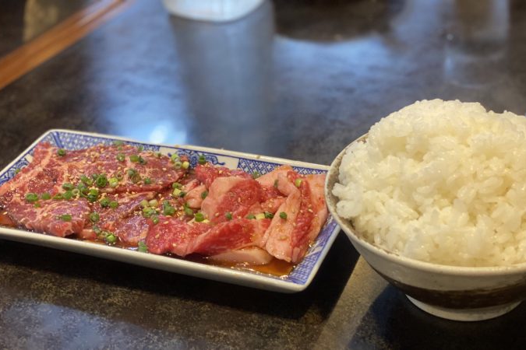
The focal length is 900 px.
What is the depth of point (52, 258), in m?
0.557
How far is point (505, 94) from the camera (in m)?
0.714
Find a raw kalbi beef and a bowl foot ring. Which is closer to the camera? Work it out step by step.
Raw kalbi beef: pixel (180, 225), depth ≈ 53.8 cm
Bowl foot ring: pixel (465, 312), depth ≈ 47.8 cm
Comparison: 47.8 < 53.8
Closer: bowl foot ring
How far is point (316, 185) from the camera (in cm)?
56.1
